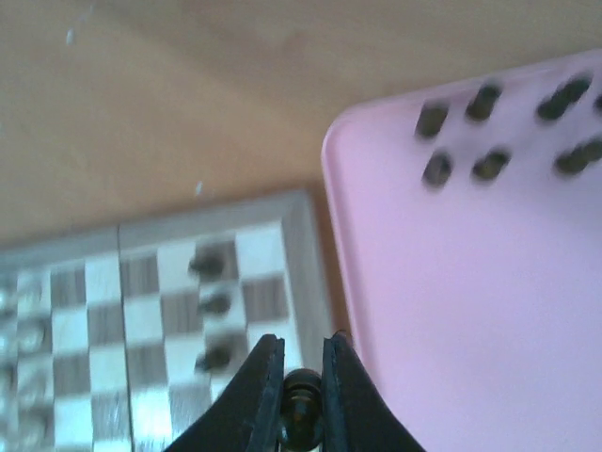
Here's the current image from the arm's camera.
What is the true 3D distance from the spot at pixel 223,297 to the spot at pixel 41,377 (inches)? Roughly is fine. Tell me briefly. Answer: I'd say 6in.
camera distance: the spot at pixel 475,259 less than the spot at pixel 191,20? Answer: Yes.
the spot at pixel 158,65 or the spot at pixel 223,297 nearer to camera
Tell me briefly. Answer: The spot at pixel 223,297 is closest.
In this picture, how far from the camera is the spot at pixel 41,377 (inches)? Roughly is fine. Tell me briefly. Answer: Approximately 10in.
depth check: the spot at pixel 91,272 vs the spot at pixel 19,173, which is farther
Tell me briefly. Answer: It would be the spot at pixel 19,173.
